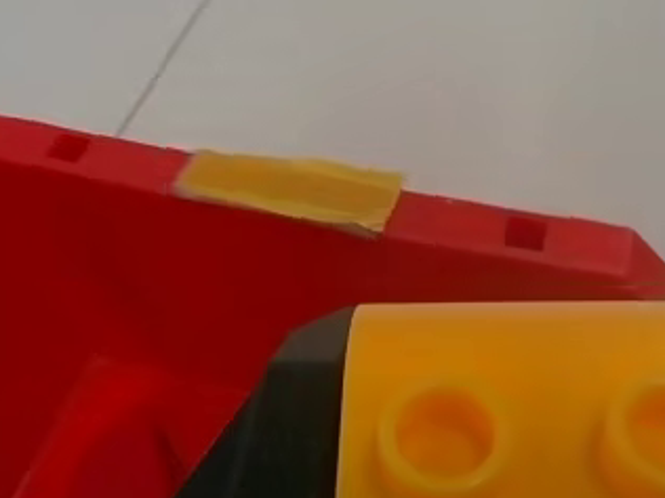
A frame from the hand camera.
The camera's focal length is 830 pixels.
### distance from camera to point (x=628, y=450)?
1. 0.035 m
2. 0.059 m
2

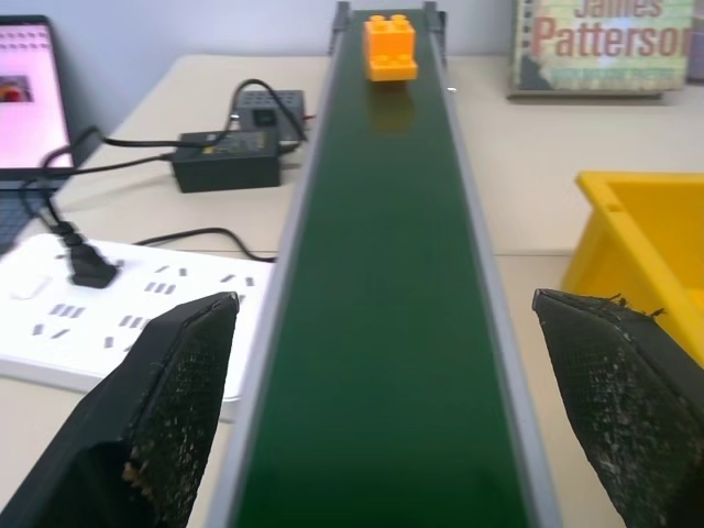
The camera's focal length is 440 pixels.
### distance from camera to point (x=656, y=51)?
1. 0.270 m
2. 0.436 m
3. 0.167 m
2

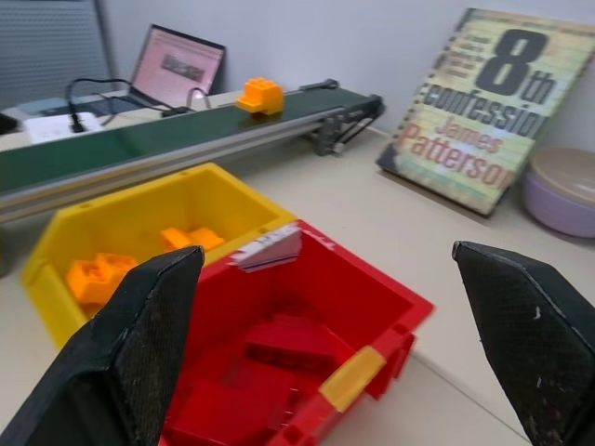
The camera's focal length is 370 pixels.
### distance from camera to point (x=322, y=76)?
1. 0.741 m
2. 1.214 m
1

